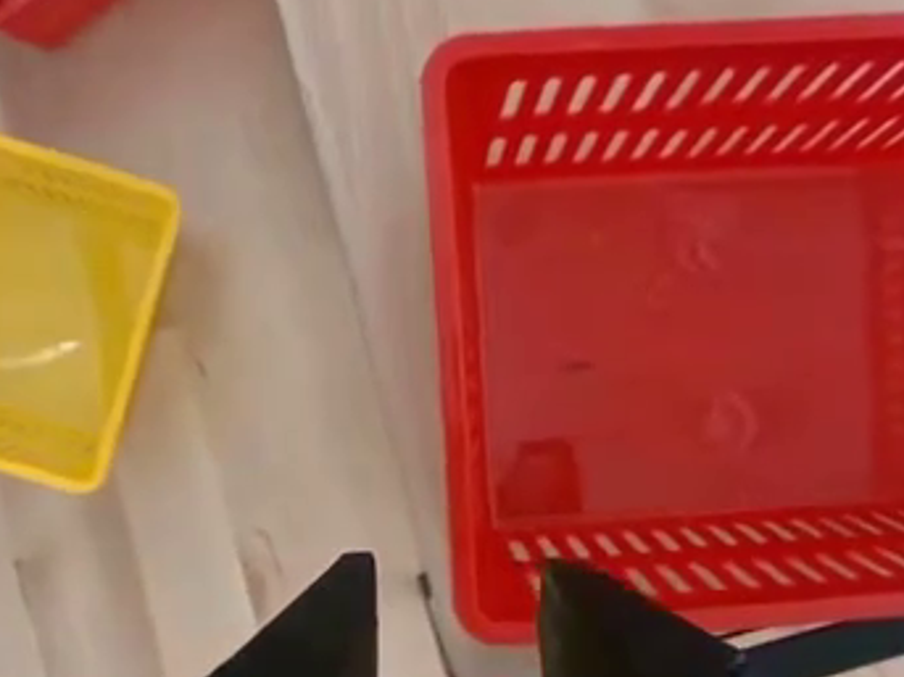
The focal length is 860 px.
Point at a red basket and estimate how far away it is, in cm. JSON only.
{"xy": [834, 256], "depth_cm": 21.5}
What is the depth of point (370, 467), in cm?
36.4
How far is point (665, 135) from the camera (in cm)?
19.6
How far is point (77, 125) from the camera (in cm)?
35.5
